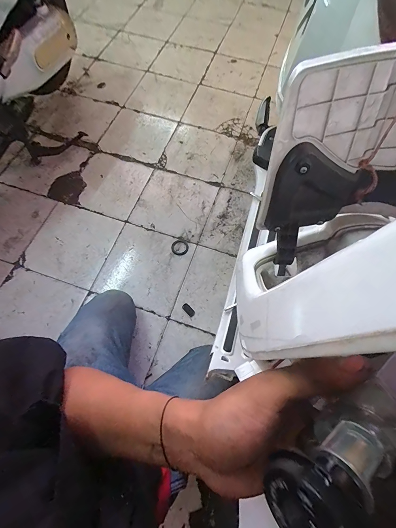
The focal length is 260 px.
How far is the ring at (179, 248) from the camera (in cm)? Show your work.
Edge pixels: (171, 246), (189, 246)
Actual span ≈ 6.9 cm
Span in the image = 189 - 171 = 18 px
Depth = focal length · actual span / span in the image = 260 · 6.9 / 18 = 99.7 cm
